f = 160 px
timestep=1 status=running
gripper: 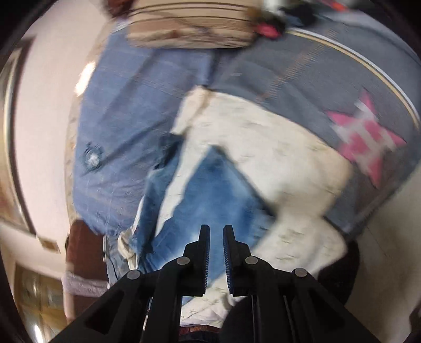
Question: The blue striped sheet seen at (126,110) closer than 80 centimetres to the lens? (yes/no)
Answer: Yes.

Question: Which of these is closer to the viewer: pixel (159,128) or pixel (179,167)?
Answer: pixel (179,167)

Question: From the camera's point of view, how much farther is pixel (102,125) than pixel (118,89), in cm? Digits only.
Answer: 6.8

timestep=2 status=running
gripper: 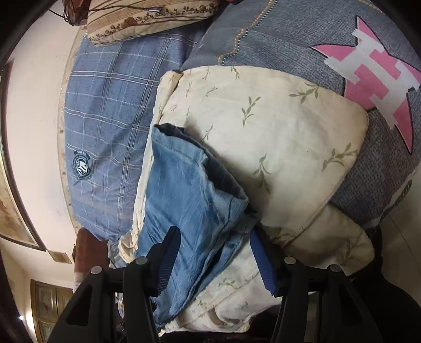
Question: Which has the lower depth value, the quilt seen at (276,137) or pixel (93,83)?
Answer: quilt seen at (276,137)

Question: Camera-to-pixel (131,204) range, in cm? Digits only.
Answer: 65.2

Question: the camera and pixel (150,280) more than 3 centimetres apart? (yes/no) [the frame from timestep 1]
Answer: Yes.

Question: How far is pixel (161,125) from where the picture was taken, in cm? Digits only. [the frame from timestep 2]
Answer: 17.0

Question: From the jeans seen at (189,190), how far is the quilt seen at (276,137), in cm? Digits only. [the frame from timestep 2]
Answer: 9.9

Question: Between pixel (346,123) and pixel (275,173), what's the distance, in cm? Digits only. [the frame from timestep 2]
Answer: 5.7

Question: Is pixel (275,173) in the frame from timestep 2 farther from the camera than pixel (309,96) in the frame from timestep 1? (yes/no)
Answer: No.

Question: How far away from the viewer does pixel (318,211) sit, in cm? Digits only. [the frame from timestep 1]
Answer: 13.4

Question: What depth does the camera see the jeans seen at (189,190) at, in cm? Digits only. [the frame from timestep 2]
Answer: 16.2

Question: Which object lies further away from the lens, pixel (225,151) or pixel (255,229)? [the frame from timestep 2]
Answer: pixel (225,151)

